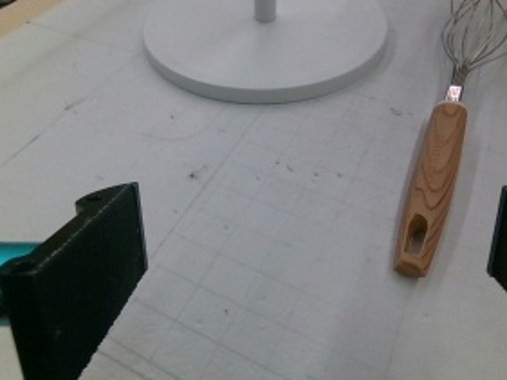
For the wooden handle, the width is 2.3 centimetres.
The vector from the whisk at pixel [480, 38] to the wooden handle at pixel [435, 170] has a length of 19.5 centimetres.
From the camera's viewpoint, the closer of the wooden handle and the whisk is the wooden handle.
